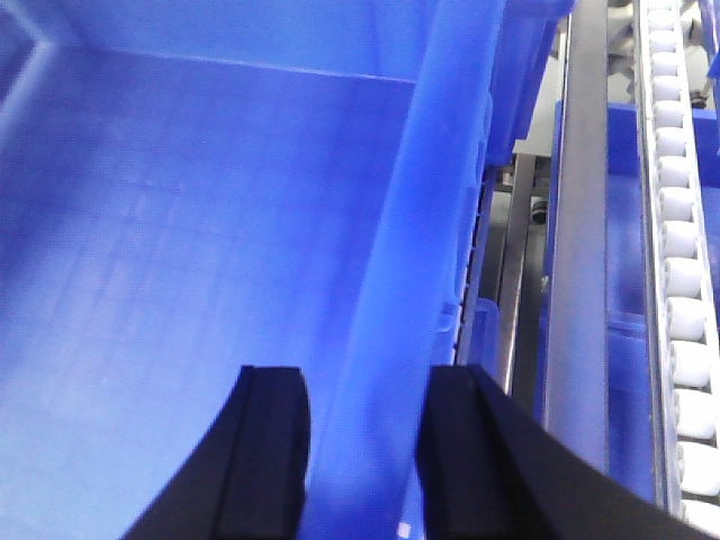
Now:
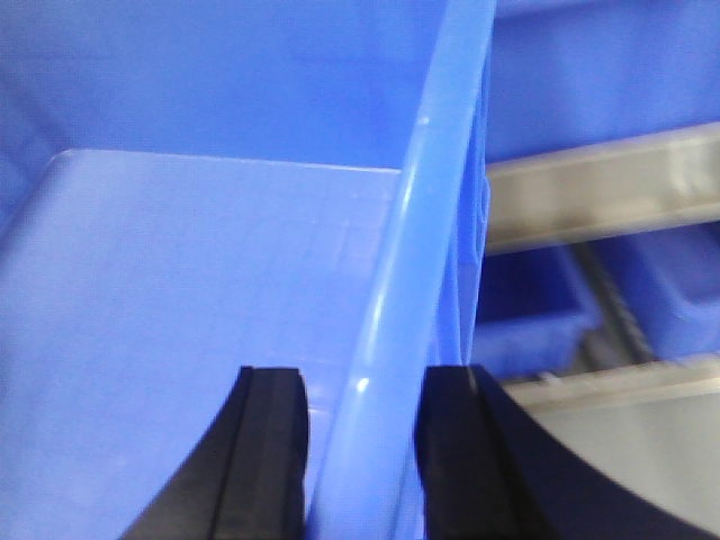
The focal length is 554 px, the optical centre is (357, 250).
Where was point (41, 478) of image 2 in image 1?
[30, 381]
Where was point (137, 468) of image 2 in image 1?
[127, 369]
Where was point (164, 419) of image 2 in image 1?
[152, 321]
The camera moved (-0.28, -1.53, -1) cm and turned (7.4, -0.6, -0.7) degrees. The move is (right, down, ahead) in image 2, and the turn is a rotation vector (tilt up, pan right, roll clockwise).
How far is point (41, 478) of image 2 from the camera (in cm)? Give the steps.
In image 1: (30, 381)
Lens distortion: small
With the camera's turn undone = (30, 381) rotated by (-7.4, 0.6, 0.7) degrees = (23, 454)
Disparity in y = 454 - 478 = -24 px
Pixels from centre = 454 - 250 = 204 px
Depth = (focal length * move down - pixels from centre * move ahead) / disparity = (554 * (-1.53) - 204 * (-1)) / (-24) = (-847.62 - (-204)) / (-24) = -643.62 / (-24) = 26.8 cm
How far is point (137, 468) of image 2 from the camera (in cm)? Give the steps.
In image 1: (127, 369)
Lens distortion: small
With the camera's turn undone = (127, 369) rotated by (-7.4, 0.6, 0.7) degrees = (124, 443)
Disparity in y = 443 - 468 = -25 px
Pixels from centre = 443 - 250 = 193 px
Depth = (focal length * move down - pixels from centre * move ahead) / disparity = (554 * (-1.53) - 193 * (-1)) / (-25) = (-847.62 - (-193)) / (-25) = -654.62 / (-25) = 26.2 cm
